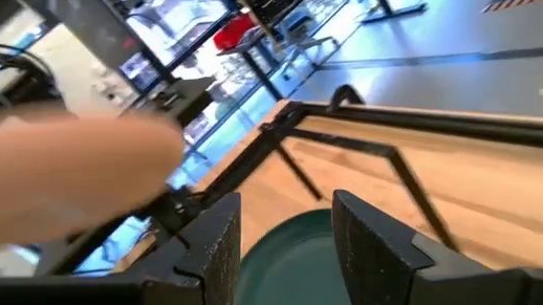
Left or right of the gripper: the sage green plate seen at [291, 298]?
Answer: right
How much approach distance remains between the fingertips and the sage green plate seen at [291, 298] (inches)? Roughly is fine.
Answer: 7 in
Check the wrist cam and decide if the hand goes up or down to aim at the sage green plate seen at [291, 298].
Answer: down
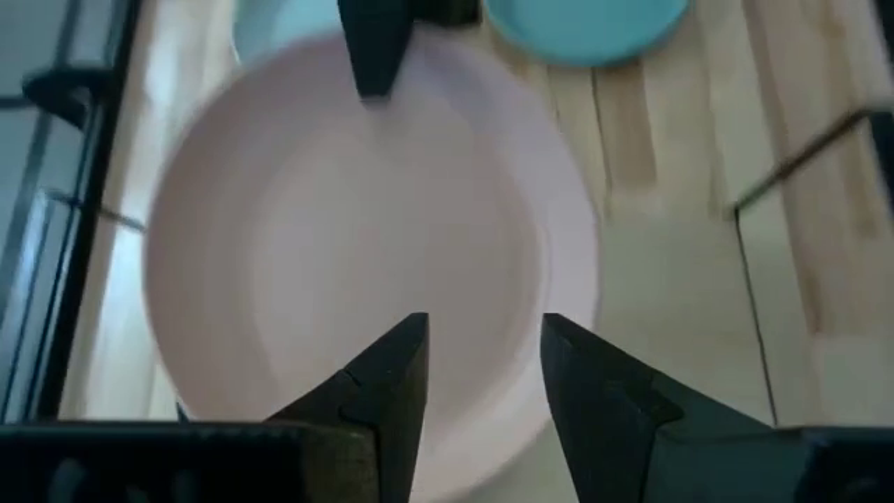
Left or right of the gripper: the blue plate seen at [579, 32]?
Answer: right
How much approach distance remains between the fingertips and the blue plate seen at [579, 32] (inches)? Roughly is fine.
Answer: 14 in
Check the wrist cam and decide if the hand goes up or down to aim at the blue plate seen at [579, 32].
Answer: up
